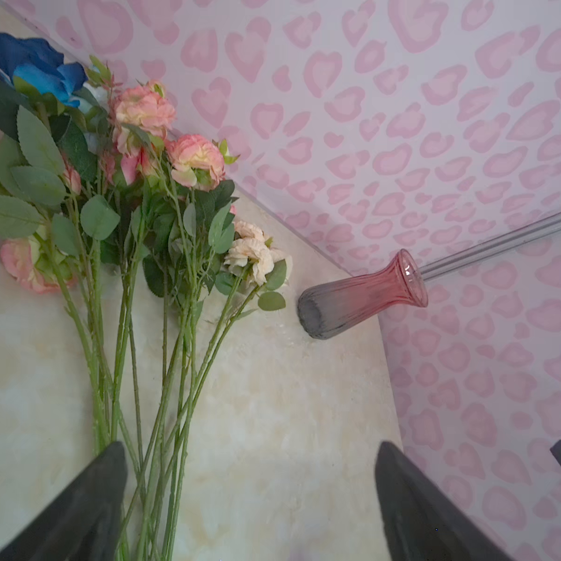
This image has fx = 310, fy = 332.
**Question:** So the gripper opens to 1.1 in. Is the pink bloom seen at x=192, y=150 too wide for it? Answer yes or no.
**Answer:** Yes

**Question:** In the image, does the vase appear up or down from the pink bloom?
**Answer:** down

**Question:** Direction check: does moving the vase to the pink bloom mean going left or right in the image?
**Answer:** left

